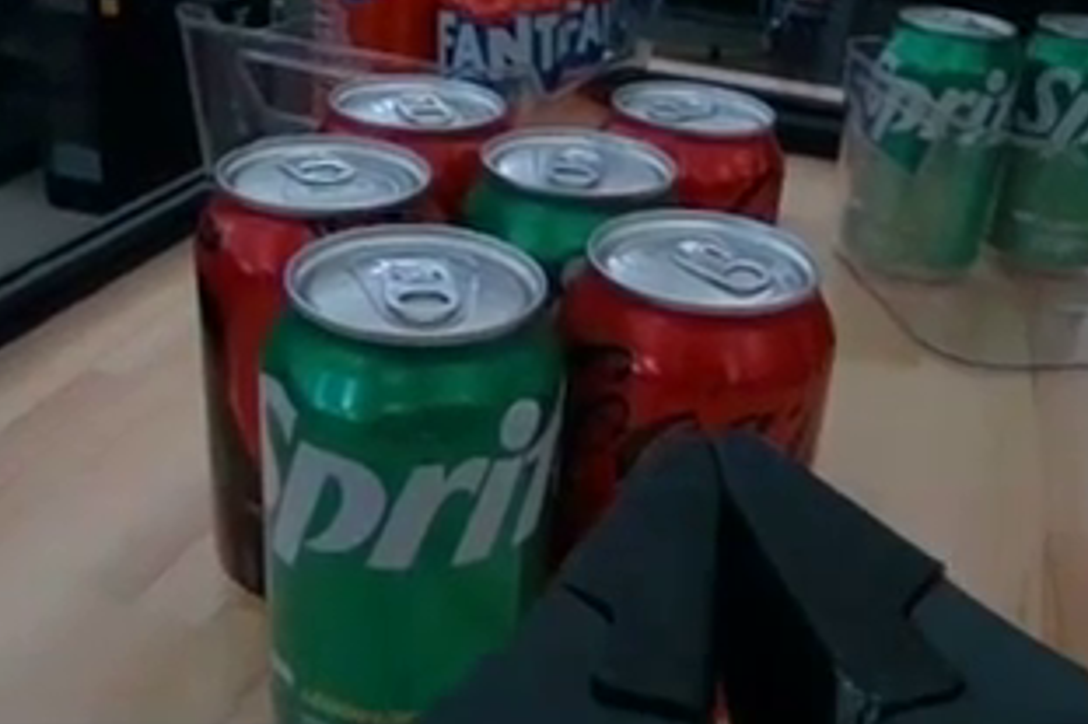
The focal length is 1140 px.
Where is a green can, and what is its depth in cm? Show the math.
Position in the image: (404, 470)
Opposite edges: (264, 477), (554, 477)
Apparent size = 554 - 264 = 290 px
Real size ≈ 6.1 cm
Distance from the camera = focal length · real size / apparent size = 1140 · 6.1 / 290 = 24.0 cm
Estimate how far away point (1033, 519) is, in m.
0.40
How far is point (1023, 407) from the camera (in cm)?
46.7
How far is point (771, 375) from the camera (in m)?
0.25
